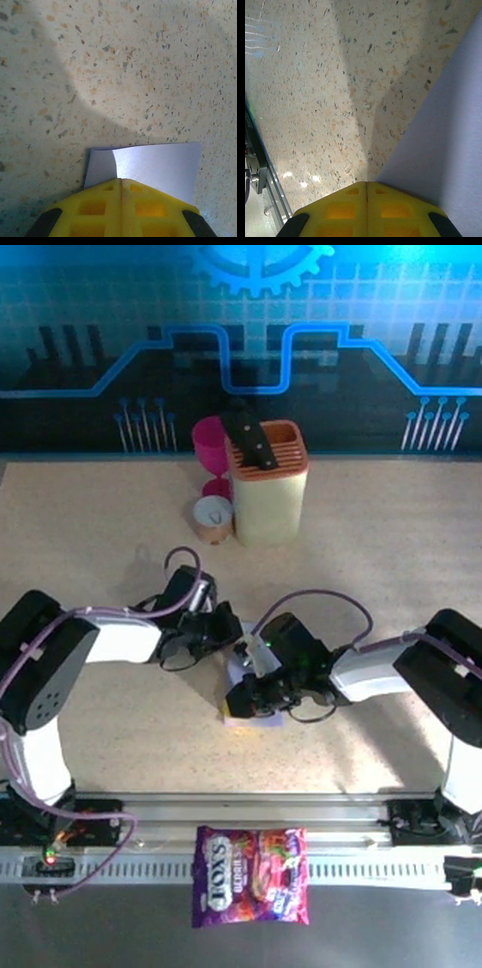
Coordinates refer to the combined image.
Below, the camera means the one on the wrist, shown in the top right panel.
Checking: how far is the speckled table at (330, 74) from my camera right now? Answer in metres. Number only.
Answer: 0.118
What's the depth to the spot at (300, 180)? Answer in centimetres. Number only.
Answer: 17.3
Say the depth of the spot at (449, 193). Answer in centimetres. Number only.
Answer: 6.5
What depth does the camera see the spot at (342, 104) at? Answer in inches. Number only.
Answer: 4.4
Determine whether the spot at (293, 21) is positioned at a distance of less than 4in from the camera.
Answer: no
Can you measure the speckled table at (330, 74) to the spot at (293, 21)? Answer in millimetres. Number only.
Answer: 69
